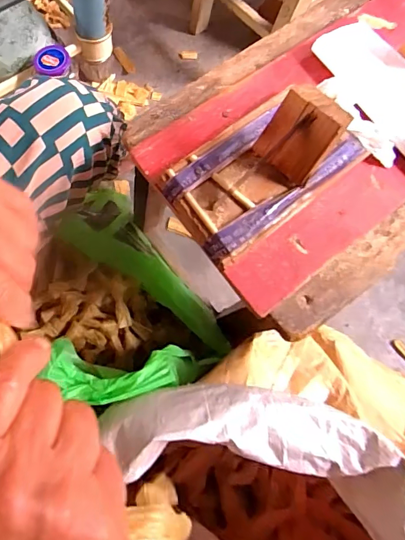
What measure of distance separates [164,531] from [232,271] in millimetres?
164

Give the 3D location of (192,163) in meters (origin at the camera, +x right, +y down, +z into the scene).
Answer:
(-0.010, -0.091, 0.330)

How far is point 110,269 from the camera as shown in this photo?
0.56m

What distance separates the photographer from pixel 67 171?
0.37m

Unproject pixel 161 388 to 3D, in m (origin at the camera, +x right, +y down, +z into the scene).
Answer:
(-0.045, 0.090, 0.408)

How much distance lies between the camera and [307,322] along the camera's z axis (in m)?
0.36

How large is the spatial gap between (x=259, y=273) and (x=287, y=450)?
0.407 feet

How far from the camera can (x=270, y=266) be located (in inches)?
13.84

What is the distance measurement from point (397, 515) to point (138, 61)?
33.41 inches

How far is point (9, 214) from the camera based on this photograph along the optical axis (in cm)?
23.2

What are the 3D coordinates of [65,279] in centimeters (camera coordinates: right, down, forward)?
(-18.8, 0.6, 54.7)

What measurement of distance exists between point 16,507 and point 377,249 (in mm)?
313

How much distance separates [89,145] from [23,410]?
0.26 metres

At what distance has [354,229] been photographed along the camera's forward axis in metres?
0.37

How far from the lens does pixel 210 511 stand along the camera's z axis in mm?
652

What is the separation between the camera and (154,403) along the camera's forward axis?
0.39m

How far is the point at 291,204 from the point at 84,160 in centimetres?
19.5

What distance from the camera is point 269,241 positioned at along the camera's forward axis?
1.165ft
